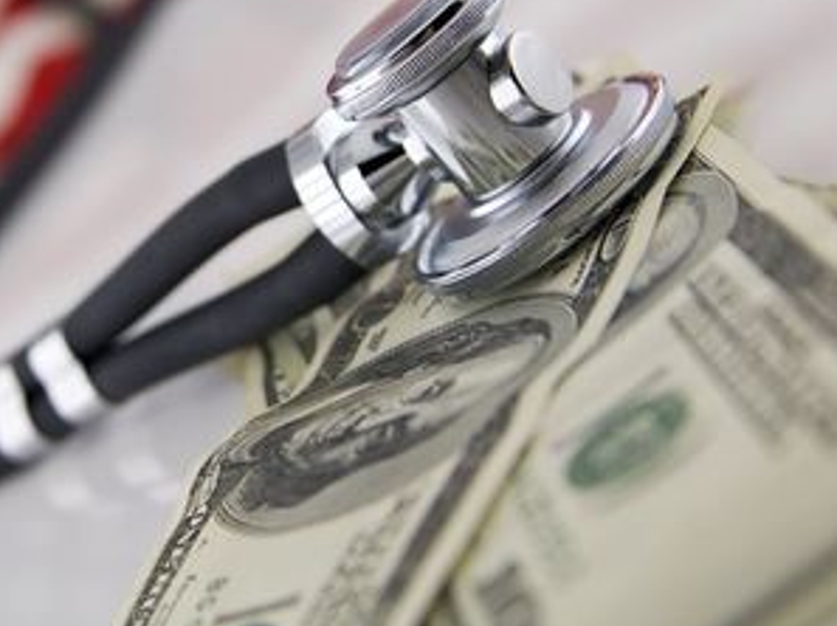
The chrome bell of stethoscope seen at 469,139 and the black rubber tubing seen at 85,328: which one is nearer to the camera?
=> chrome bell of stethoscope
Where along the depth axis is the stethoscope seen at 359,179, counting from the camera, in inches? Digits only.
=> 16
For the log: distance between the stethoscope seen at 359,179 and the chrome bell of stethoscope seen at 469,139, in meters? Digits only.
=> 0.02
